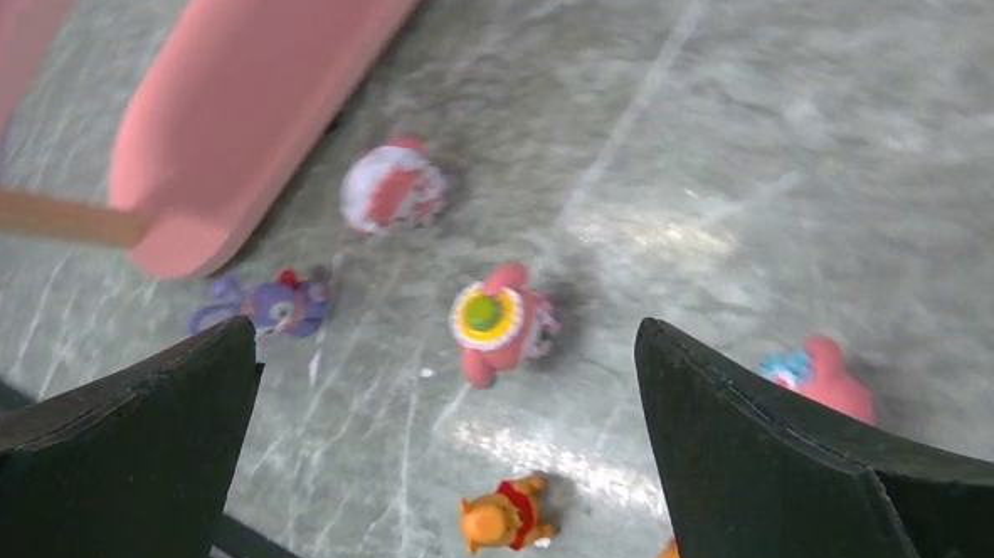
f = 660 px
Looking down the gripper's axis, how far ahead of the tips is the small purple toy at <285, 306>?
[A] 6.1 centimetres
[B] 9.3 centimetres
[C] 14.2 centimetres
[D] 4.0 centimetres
[C]
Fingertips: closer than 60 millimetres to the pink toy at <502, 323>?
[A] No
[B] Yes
[A]
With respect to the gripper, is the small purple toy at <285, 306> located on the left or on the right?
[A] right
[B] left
[B]
